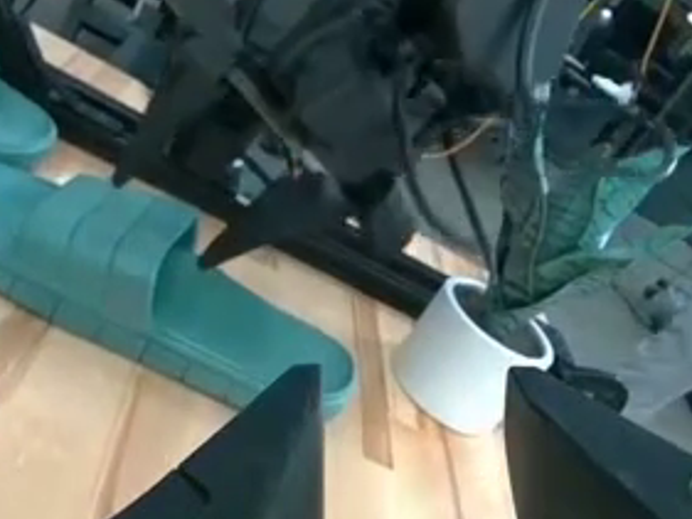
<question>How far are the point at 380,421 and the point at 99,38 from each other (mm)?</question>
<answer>2629 millimetres</answer>
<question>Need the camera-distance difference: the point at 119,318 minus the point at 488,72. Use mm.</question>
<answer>87 millimetres</answer>
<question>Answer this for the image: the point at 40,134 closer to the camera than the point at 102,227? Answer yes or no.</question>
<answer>no</answer>
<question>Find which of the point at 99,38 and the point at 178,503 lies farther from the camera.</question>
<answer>the point at 99,38</answer>
